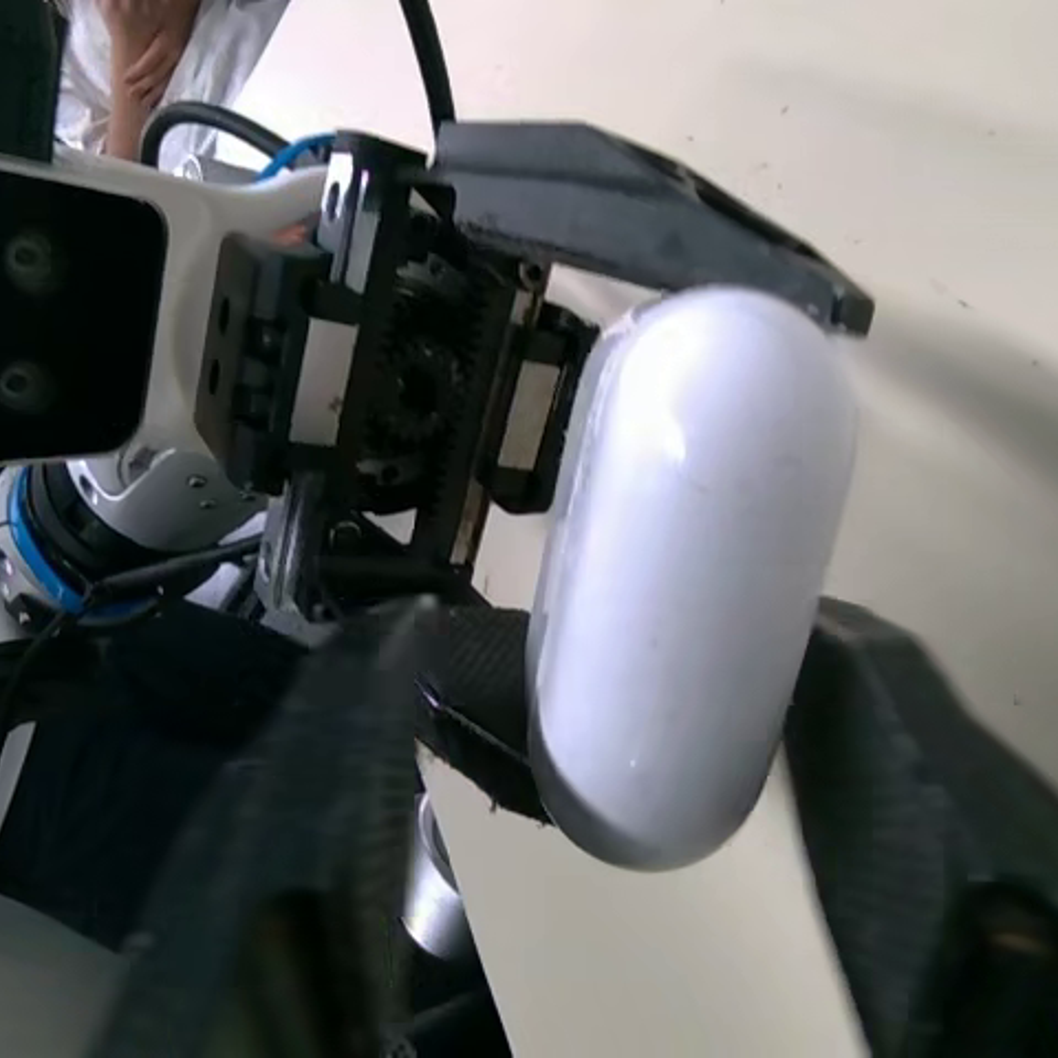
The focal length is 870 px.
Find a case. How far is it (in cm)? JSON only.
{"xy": [686, 574], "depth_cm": 6.8}
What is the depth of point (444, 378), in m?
0.14
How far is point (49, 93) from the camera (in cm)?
12.4
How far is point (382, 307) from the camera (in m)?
0.13
